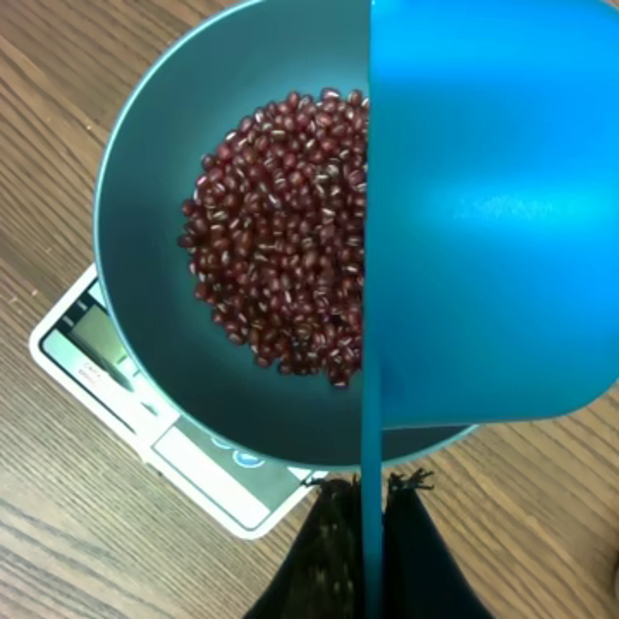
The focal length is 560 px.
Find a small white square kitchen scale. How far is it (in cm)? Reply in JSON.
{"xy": [245, 489], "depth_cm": 27.8}
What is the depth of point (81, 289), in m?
0.264
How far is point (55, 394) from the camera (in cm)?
28.3
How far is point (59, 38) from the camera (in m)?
0.273
